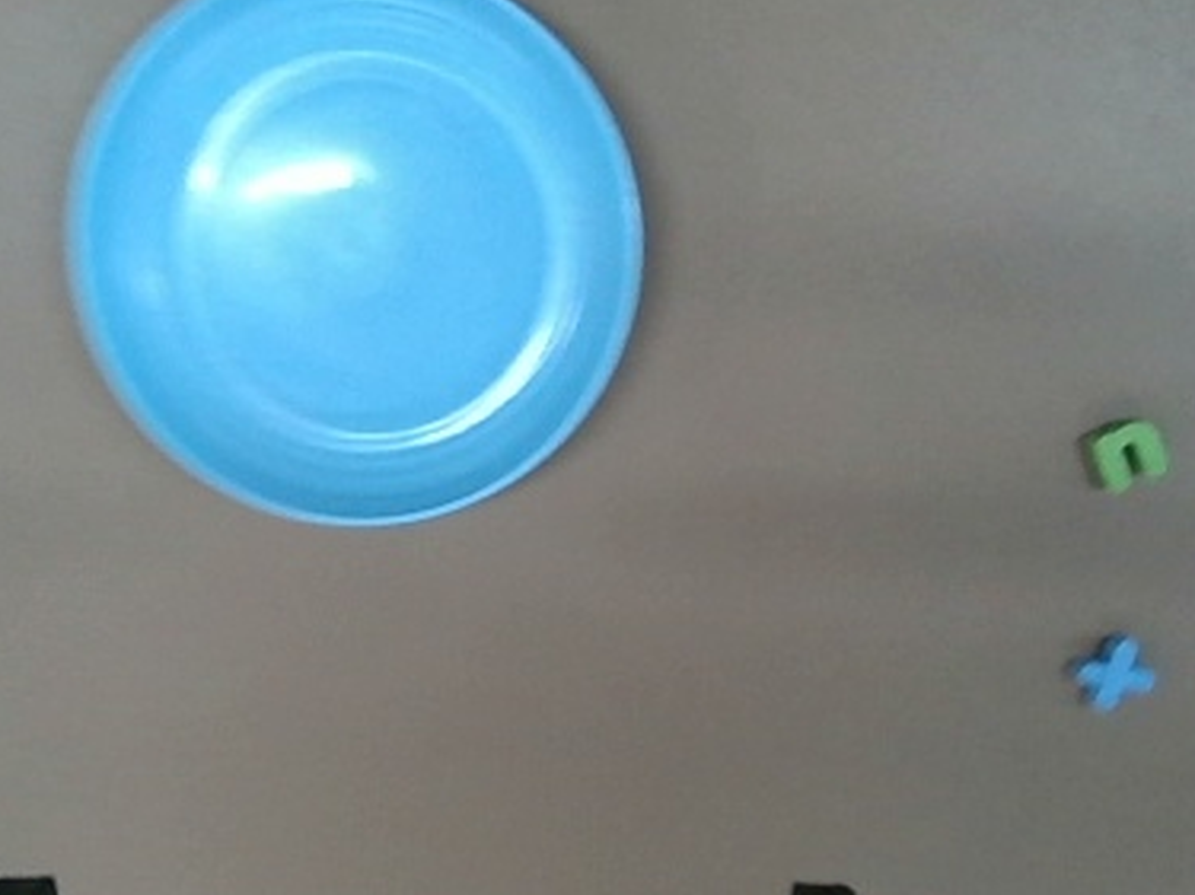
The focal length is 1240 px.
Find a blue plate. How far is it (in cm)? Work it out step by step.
Location: (352, 246)
Opposite edges: (71, 238), (642, 238)
Size in pixels = 642 − 71 = 571 px
True size ≈ 20.0 cm
Depth = focal length × true size / size in pixels = 1240 × 20.0 / 571 = 43.4 cm
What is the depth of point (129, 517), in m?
0.485
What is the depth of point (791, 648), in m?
0.491
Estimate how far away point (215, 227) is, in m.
0.450
